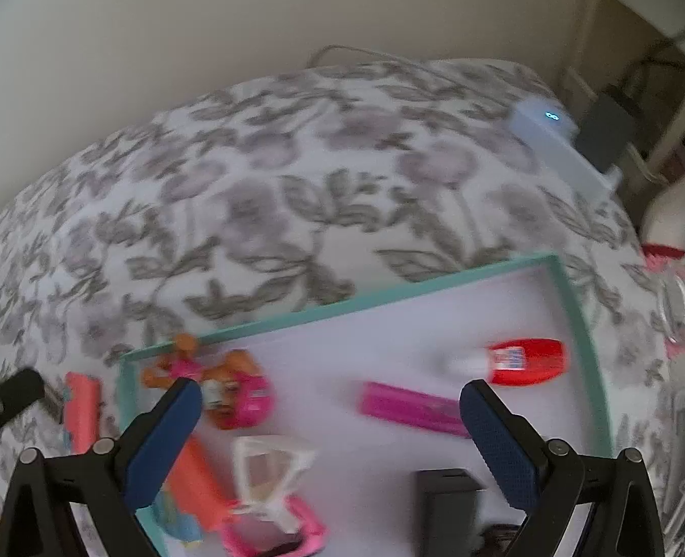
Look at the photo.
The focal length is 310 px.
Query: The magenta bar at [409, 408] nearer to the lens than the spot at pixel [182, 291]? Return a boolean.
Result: true
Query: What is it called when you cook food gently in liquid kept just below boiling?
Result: simmering
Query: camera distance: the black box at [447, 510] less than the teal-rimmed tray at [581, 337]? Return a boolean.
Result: true
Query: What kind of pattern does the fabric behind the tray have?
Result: It has a floral pattern of greyish flowers and leaves on a pale background.
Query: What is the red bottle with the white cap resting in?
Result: the teal-rimmed tray
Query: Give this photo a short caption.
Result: Robot gripper over a tray of small items
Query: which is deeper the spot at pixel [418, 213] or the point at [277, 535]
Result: the spot at pixel [418, 213]
